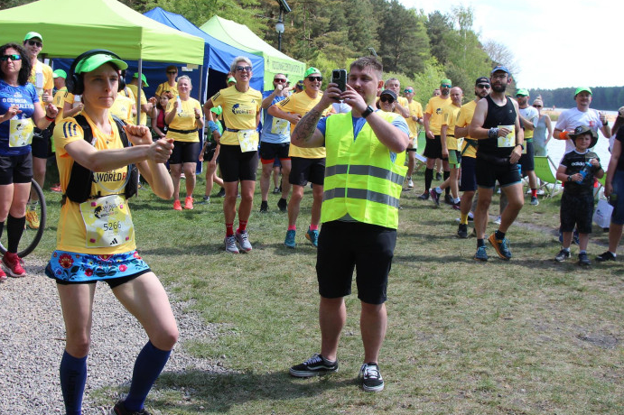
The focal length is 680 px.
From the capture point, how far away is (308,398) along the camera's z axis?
3924 mm

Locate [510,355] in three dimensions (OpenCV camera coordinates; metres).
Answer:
(1.37, 1.02, 4.72)

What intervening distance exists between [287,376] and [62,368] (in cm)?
155

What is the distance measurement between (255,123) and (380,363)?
411 centimetres

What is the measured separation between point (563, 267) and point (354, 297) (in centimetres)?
285

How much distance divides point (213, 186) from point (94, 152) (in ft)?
32.2

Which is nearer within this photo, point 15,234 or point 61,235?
point 61,235

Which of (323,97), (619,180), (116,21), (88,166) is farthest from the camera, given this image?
(116,21)

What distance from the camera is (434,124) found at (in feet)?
41.3

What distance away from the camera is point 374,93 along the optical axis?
395 centimetres

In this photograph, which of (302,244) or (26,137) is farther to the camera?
(302,244)

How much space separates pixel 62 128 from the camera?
288 centimetres

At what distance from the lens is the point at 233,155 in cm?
760

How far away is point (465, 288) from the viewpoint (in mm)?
6532

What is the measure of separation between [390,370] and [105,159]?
8.05 feet

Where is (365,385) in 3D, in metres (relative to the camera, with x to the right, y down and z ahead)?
(0.31, 1.06, 4.04)

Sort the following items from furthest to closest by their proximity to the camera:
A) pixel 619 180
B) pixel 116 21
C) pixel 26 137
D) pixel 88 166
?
1. pixel 116 21
2. pixel 619 180
3. pixel 26 137
4. pixel 88 166

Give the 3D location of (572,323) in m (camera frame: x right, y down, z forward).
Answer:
(2.11, 0.94, 5.57)

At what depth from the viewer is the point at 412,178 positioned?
15.6 meters

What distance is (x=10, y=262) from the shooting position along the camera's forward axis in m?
5.98

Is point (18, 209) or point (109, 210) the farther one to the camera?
point (18, 209)

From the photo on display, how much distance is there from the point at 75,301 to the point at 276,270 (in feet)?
13.0

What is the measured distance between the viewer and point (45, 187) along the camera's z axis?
11415mm
